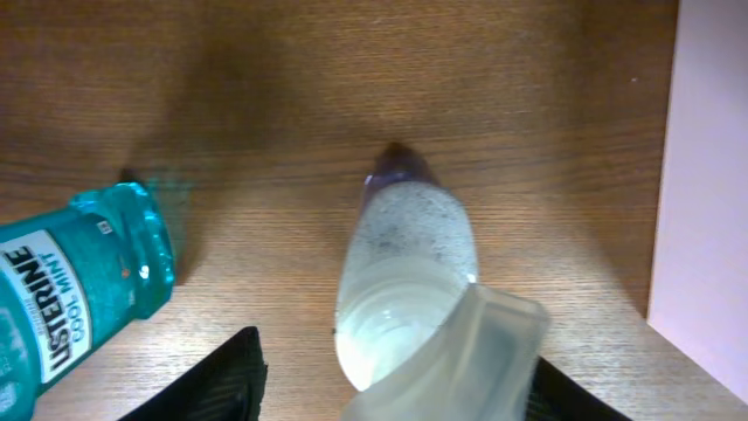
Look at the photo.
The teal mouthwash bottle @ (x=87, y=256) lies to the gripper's left.
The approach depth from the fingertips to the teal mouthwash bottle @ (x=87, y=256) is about 2.8 inches.
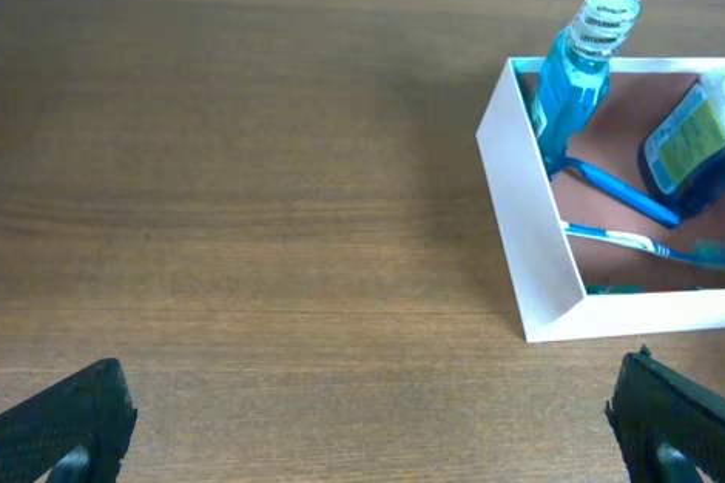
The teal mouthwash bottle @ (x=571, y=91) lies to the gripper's right.
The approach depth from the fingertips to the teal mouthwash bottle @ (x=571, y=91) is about 9.6 inches.
